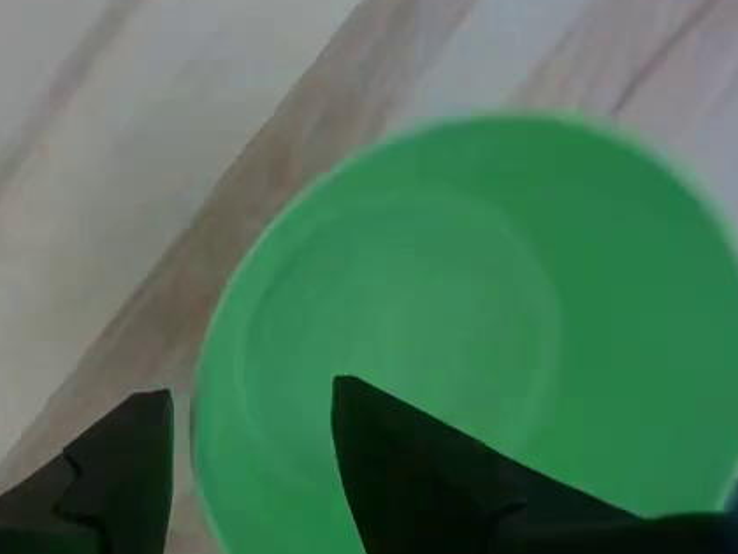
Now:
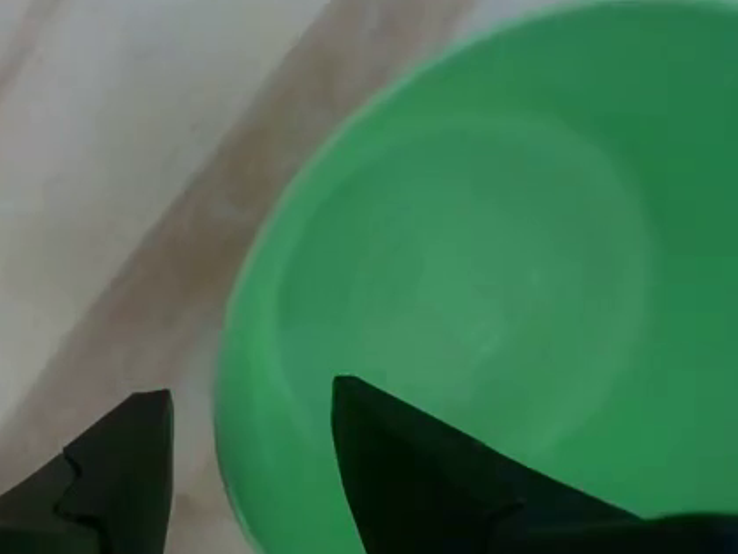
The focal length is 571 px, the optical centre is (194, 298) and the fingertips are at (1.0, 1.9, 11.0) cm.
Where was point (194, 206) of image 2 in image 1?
[172, 269]
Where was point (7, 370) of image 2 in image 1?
[8, 415]
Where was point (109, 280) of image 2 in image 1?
[100, 332]
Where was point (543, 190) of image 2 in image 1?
[462, 254]
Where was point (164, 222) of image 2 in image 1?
[149, 281]
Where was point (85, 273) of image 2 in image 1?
[79, 327]
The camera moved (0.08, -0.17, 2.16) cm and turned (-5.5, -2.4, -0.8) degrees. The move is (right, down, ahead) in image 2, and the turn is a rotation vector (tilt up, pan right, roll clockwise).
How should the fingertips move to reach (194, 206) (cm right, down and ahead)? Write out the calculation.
Match in image 1: (172, 269)
Lens distortion: small
Without the rotation = (172, 269) rotated by (5.5, 2.4, 0.8) degrees = (197, 214)
Disparity in y = 214 - 206 = 8 px, too small to triangulate
Depth: about 12.5 cm
Right of the camera = (x - centre x) * depth / focal length = (194 - 194) * 12.5 / 571 = 0.0 cm
Down from the camera = (y - centre y) * depth / focal length = (206 - 298) * 12.5 / 571 = -2.0 cm
From the fingertips = (right, down, depth) - fingertips = (0.0, -2.0, 12.5) - (1.0, 1.9, 11.0) = (-1.0, -3.9, 1.5) cm
Would closing now pinch that exact spot? no
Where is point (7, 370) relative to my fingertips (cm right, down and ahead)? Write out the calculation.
Match in image 1: (8, 415)
Lens distortion: small
Without the rotation = (8, 415) rotated by (5.5, 2.4, 0.8) degrees = (35, 355)
Disparity in x = 35 - 7 = 28 px
Pixels from centre = 35 - 194 = -159 px
Depth = (focal length * move right - pixels from centre * move ahead) / disparity = (571 * 0.08 - (-159) * 2.16) / 28 = (45.68 - (-343.44)) / 28 = 389.12 / 28 = 13.9 cm
Right of the camera = (x - centre x) * depth / focal length = (7 - 194) * 13.9 / 571 = -4.6 cm
Down from the camera = (y - centre y) * depth / focal length = (370 - 298) * 13.9 / 571 = 1.8 cm
From the fingertips = (right, down, depth) - fingertips = (-4.6, 1.8, 13.9) - (1.0, 1.9, 11.0) = (-5.6, -0.1, 2.9) cm
Would closing now pinch that exact spot? no
